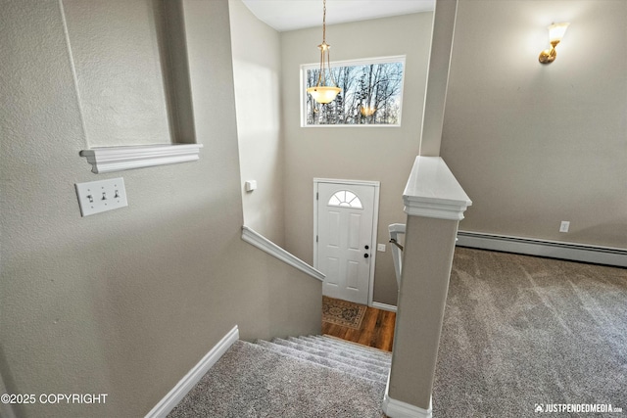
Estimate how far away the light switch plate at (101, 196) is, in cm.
104.8
